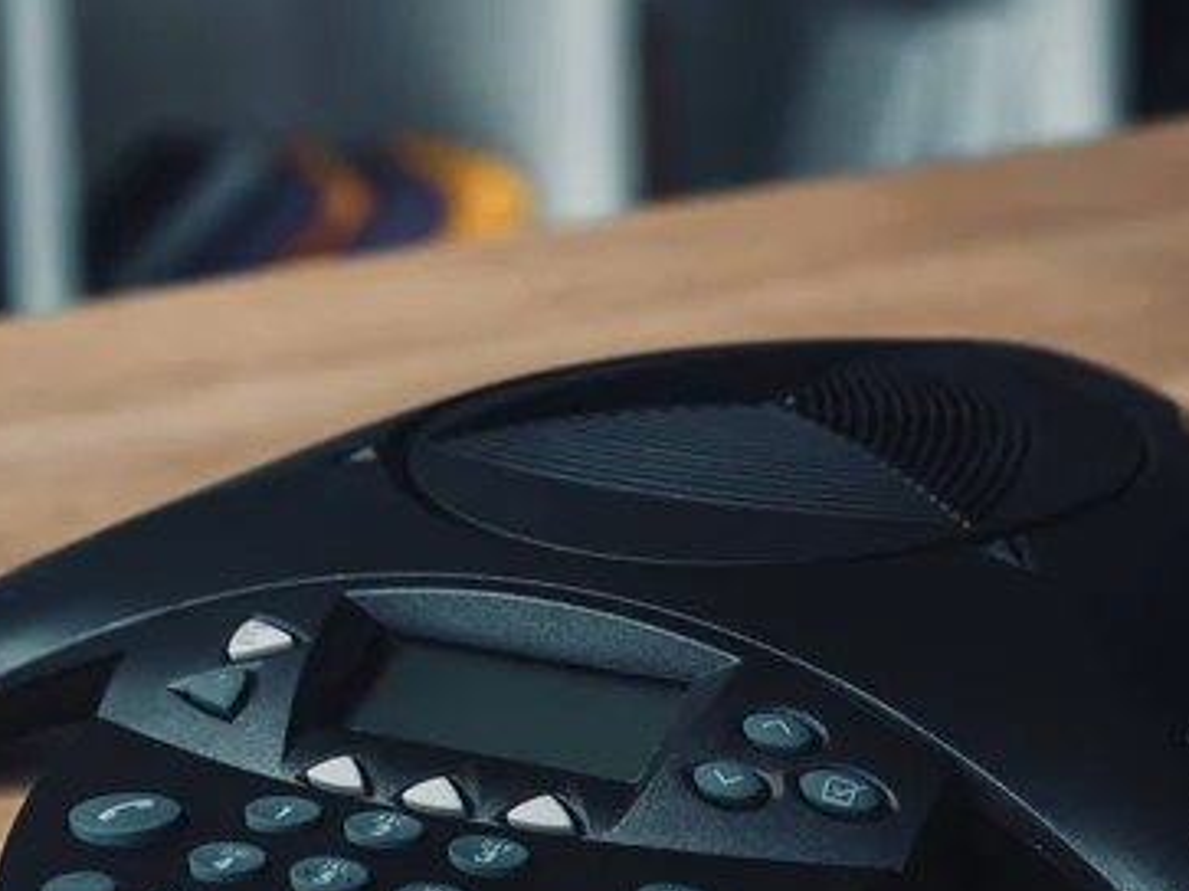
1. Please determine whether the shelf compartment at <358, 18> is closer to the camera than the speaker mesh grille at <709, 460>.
nope
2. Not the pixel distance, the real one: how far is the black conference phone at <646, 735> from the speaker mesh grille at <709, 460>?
Straight-line distance, the black conference phone at <646, 735> to the speaker mesh grille at <709, 460>: 97 mm.
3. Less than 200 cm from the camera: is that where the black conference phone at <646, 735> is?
yep
